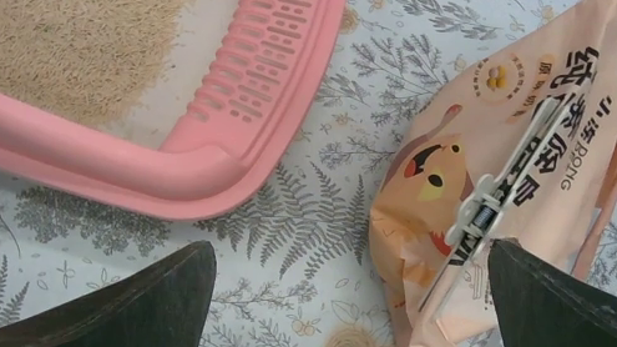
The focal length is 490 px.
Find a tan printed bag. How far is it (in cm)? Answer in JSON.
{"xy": [577, 60], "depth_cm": 28.9}
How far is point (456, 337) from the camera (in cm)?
32.0
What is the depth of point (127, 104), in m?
0.409
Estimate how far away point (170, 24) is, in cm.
42.8
